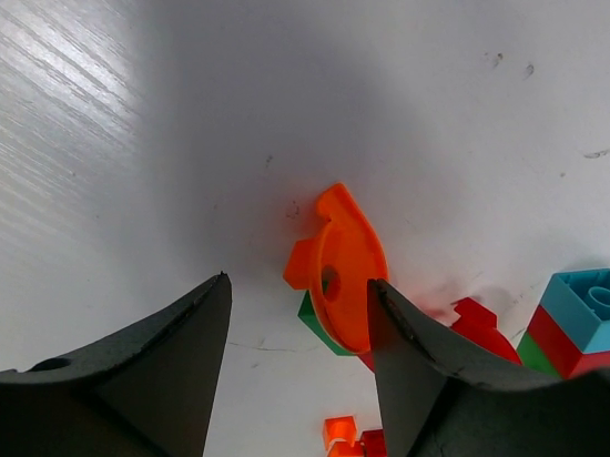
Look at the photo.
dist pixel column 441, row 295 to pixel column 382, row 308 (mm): 82
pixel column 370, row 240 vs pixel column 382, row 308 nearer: pixel column 382, row 308
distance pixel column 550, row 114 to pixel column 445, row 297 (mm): 86
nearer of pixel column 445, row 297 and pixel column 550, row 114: pixel column 550, row 114
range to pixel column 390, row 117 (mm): 139
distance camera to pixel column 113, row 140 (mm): 129
